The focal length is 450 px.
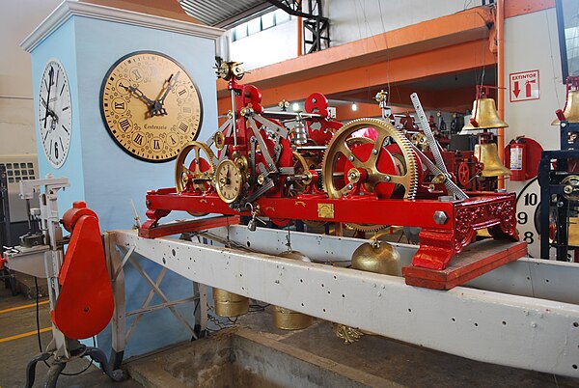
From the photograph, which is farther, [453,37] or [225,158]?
[453,37]

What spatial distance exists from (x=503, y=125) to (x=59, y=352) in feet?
12.2

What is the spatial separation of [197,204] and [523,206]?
3.39m

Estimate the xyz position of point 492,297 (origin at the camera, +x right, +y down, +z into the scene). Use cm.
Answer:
(57, 29, 127)

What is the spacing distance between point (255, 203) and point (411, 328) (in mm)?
997

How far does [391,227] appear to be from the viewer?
2107mm

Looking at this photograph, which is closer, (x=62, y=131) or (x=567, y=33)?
(x=62, y=131)

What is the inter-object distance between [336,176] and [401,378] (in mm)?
1922

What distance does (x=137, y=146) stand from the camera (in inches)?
134

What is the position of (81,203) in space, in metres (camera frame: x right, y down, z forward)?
(-1.34, 0.06, 2.93)

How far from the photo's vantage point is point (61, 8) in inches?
122

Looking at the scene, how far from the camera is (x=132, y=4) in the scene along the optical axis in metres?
3.41

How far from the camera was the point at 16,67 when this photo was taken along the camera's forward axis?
716cm

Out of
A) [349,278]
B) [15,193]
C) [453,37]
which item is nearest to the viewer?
[349,278]

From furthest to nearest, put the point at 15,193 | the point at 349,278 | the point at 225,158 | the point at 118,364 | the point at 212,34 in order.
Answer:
the point at 15,193, the point at 212,34, the point at 118,364, the point at 225,158, the point at 349,278

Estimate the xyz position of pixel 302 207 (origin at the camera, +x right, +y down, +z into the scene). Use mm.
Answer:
(55, 55, 1933)

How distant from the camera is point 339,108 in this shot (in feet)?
39.1

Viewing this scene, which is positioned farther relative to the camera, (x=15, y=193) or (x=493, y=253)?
(x=15, y=193)

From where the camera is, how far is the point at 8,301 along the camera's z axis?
5531 millimetres

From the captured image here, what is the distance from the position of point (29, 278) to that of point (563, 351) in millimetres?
6517

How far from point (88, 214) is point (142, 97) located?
1.01 metres

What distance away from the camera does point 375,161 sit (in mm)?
1696

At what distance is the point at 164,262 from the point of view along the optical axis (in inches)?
98.0
